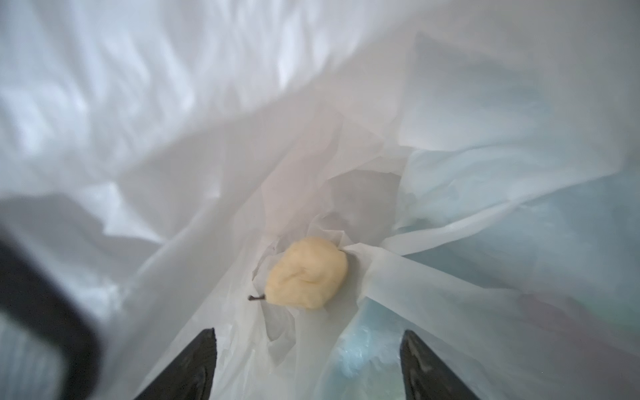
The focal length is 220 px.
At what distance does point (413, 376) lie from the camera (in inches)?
3.12

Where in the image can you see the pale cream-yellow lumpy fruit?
[308, 273]

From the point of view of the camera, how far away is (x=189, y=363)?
74mm

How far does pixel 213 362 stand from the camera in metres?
0.09
